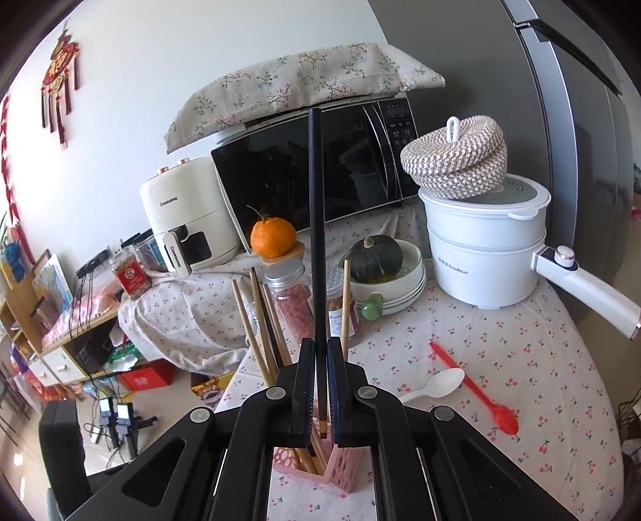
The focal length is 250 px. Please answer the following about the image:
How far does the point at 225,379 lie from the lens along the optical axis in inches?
25.87

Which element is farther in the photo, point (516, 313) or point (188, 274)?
point (188, 274)

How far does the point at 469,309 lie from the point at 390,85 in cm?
47.7

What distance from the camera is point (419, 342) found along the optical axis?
351mm

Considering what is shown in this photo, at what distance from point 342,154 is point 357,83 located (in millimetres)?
165

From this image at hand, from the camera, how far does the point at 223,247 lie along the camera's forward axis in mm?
608

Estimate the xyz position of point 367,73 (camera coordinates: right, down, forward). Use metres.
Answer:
(0.095, -0.429, 0.371)

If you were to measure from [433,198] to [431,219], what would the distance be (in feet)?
0.122

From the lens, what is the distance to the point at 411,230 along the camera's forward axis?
2.034ft

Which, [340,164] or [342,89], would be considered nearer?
[342,89]

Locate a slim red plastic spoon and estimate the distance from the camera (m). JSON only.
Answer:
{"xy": [476, 384], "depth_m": 0.257}

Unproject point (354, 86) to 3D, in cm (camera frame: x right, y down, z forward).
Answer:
(6.6, -39.5, 38.5)

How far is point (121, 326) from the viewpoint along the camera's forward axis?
58.2 centimetres

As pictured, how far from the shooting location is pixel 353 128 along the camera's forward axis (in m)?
0.451

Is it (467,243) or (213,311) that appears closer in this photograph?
(467,243)

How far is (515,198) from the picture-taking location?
266 millimetres

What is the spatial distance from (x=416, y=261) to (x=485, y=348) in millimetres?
191

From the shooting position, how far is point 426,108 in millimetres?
595

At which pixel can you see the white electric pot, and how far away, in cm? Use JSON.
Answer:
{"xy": [485, 256], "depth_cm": 29.5}

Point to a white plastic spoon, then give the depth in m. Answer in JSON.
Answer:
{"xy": [434, 384], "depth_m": 0.276}
